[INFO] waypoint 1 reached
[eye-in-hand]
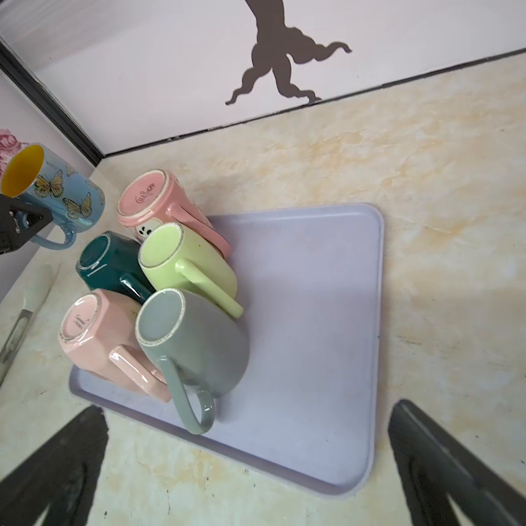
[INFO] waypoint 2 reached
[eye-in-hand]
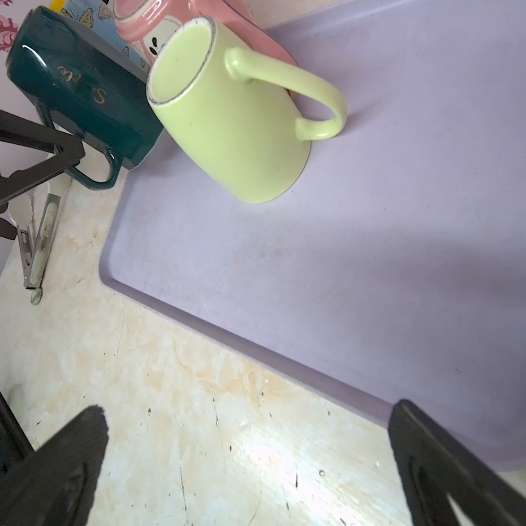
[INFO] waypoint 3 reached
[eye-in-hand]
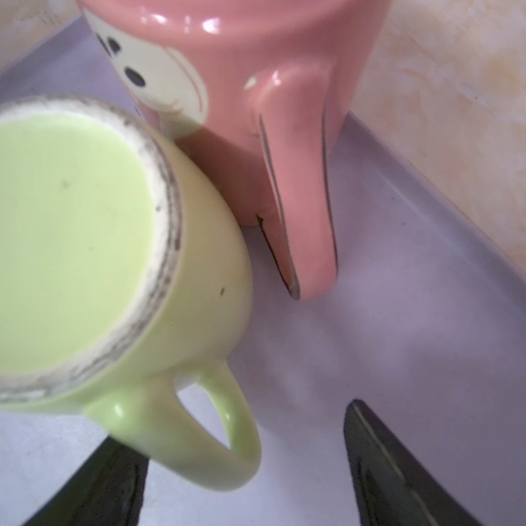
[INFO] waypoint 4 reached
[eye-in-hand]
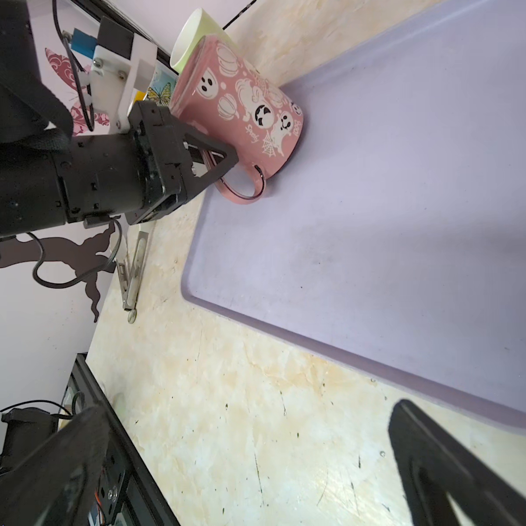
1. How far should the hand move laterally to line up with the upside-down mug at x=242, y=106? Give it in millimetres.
left by 8
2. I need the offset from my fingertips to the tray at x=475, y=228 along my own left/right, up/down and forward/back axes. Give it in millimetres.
right by 138 / up by 20 / forward by 107
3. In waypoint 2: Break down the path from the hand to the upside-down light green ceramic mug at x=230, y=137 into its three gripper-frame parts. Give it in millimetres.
left by 13 / up by 66 / forward by 136
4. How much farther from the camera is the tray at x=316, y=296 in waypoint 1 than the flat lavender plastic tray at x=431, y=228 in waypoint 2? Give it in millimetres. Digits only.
152
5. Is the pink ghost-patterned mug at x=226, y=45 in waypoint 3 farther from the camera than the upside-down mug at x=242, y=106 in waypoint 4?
no
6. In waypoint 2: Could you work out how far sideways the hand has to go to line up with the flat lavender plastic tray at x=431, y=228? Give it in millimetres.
right by 104
